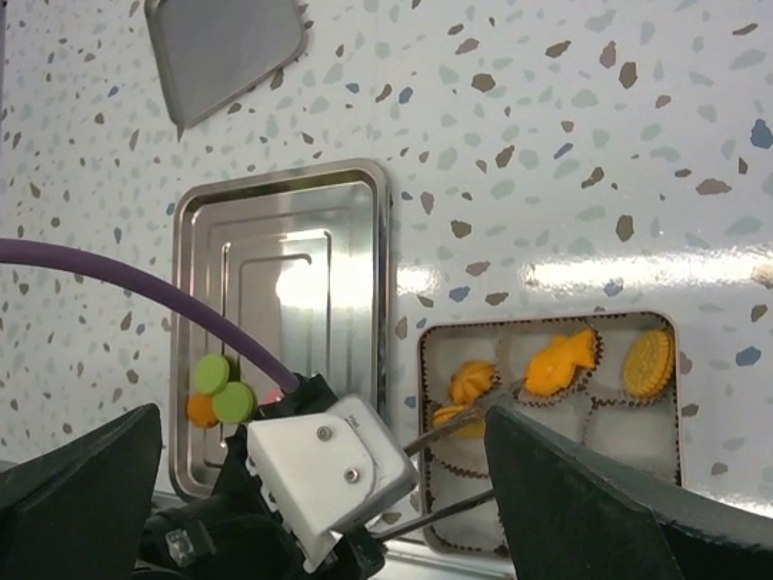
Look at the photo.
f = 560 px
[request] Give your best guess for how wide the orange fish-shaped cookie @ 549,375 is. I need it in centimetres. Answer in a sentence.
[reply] The real width of the orange fish-shaped cookie @ 549,375 is roughly 3.0 cm.
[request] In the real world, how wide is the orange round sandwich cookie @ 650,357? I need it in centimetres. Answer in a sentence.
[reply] The real-world width of the orange round sandwich cookie @ 650,357 is close to 3.4 cm.
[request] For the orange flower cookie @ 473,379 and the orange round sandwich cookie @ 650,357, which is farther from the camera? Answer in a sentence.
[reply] Seen from the camera, of the orange flower cookie @ 473,379 and the orange round sandwich cookie @ 650,357 the further one is the orange flower cookie.
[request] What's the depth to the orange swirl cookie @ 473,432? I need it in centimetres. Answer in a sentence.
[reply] In this image, the depth of the orange swirl cookie @ 473,432 is roughly 45.5 cm.
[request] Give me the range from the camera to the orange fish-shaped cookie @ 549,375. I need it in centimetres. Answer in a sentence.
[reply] The orange fish-shaped cookie @ 549,375 is at a depth of 42.2 cm.
